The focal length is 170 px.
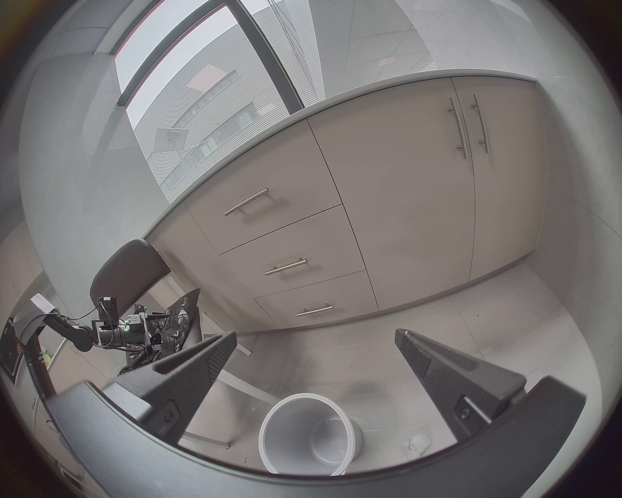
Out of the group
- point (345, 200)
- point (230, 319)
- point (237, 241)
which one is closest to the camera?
point (345, 200)

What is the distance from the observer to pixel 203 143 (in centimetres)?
72.0

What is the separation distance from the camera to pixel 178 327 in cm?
40.2

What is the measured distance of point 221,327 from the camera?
83.0cm

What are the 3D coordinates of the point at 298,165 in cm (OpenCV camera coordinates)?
(-2.9, -19.6, 37.1)

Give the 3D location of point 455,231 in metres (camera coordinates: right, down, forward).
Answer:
(0.426, -0.050, 0.399)

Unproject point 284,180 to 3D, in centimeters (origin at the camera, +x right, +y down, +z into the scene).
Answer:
(-6.6, -16.7, 39.3)

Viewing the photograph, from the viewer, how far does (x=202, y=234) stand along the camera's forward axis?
20.02 inches

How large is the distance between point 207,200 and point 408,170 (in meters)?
0.552

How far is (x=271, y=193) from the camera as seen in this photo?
414mm

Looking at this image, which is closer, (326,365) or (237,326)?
(326,365)

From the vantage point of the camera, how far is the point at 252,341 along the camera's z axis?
2.904 ft

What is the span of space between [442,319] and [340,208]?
603 millimetres

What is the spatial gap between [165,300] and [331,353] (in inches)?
39.60

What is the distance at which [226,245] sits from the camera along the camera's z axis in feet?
1.705

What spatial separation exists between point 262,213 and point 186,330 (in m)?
0.429

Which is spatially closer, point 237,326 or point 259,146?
point 259,146

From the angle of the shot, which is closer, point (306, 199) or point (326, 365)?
point (306, 199)

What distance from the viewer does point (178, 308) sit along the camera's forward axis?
46.6cm

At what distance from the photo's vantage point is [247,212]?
45.0 centimetres

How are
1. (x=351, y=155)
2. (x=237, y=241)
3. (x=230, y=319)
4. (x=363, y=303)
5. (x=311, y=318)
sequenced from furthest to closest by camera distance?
(x=230, y=319) → (x=311, y=318) → (x=363, y=303) → (x=237, y=241) → (x=351, y=155)

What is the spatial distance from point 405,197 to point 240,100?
85.9cm

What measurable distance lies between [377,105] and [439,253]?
44.2 cm
